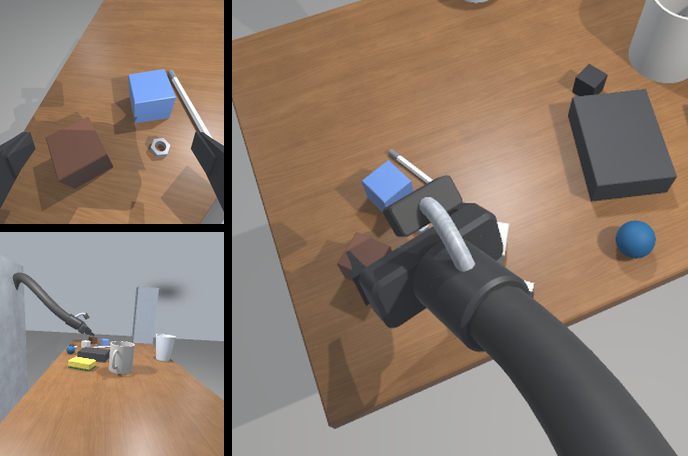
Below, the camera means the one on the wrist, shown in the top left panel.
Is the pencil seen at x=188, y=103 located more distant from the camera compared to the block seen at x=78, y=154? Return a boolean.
true
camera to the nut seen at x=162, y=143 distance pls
15.3 centimetres
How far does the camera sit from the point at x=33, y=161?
16.7 centimetres
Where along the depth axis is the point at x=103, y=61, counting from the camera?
23.9 centimetres
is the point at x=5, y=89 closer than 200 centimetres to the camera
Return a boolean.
true
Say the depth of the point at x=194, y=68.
20.7 centimetres
